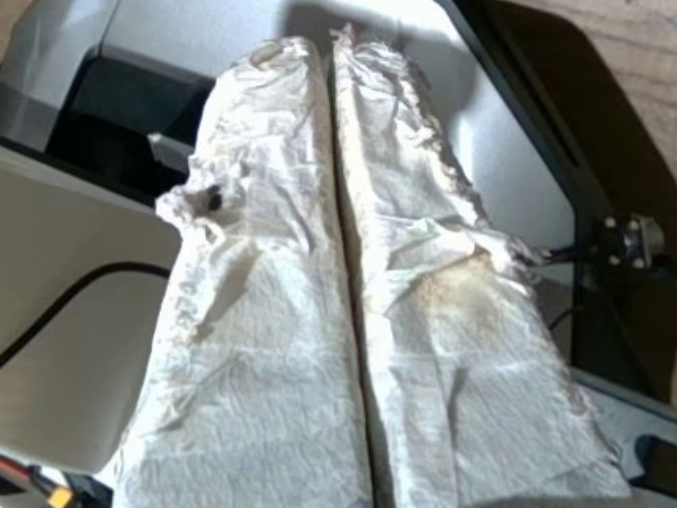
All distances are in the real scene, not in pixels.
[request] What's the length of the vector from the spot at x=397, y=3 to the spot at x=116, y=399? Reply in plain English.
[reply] Taking depth into account, the spot at x=397, y=3 and the spot at x=116, y=399 are 12.0 inches apart.
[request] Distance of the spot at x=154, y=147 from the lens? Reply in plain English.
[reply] The scene depth at the spot at x=154, y=147 is 27.2 inches.
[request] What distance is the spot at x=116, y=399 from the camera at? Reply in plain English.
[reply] Looking through the camera, the spot at x=116, y=399 is about 17.5 inches away.
